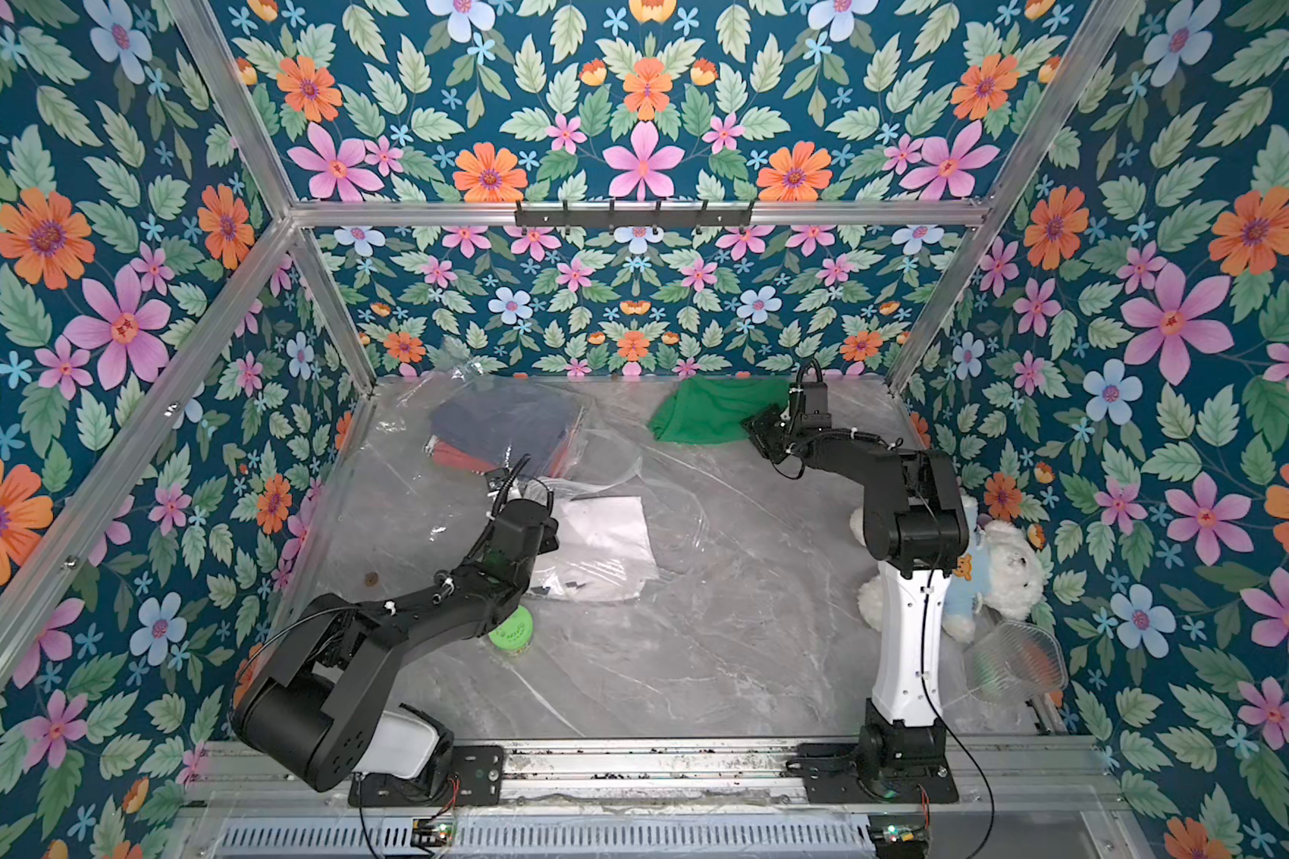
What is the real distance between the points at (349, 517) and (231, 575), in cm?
20.5
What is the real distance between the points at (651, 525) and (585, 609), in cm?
19.0
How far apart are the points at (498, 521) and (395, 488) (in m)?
0.46
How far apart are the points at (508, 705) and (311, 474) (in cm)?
58.7
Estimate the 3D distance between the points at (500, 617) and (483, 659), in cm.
23.7
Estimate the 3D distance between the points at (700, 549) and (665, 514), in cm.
9.3
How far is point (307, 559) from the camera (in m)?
1.01
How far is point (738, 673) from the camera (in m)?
0.84
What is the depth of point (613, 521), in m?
0.99
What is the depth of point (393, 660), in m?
0.46
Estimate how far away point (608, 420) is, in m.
1.16
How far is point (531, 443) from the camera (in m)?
0.97
